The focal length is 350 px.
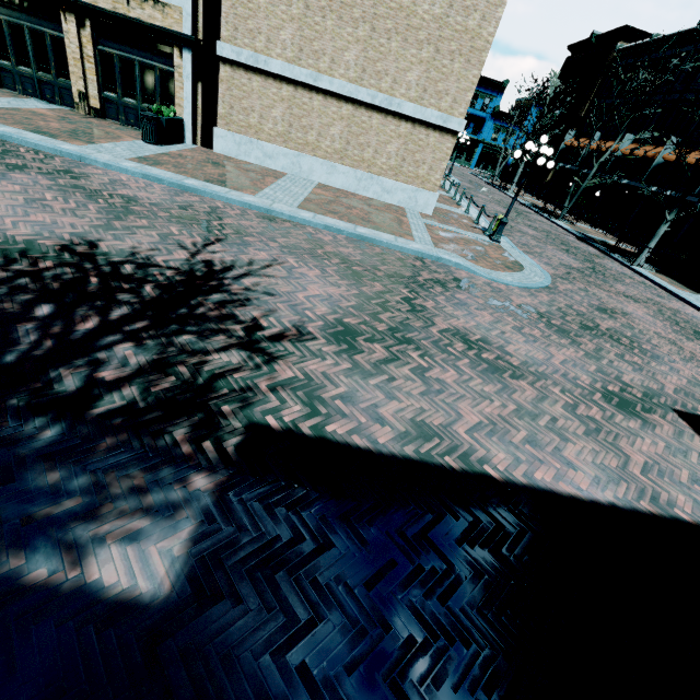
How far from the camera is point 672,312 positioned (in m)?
12.5

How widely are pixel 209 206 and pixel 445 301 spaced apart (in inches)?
253

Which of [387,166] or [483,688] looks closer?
[483,688]

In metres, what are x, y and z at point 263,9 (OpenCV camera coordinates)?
(-2.94, -11.53, 11.84)

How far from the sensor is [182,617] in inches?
89.7

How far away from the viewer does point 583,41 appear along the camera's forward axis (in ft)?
124

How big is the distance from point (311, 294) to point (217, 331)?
2.11 meters

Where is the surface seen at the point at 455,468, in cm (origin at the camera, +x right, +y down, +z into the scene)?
(118, 133, 391)

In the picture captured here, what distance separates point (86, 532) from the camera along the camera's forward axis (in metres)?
2.53

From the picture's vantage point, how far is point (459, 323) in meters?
7.09

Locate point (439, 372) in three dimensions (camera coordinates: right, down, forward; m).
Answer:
(1.38, 0.35, 5.42)

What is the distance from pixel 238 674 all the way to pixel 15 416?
2843 millimetres

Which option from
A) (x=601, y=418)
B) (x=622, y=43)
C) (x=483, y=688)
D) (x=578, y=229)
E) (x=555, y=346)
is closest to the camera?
(x=483, y=688)

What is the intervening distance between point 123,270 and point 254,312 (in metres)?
2.16

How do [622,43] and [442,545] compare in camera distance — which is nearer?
[442,545]

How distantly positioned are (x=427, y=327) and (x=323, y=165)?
35.3ft

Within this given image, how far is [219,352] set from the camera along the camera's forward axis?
14.7ft

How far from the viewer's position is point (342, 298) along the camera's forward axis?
666 cm

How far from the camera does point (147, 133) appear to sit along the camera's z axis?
1208 cm

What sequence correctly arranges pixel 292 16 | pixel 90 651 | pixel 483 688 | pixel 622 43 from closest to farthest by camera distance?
pixel 90 651 < pixel 483 688 < pixel 292 16 < pixel 622 43

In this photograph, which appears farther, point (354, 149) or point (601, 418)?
point (354, 149)

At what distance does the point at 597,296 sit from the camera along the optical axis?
37.9ft

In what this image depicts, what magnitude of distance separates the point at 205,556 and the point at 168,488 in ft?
2.19
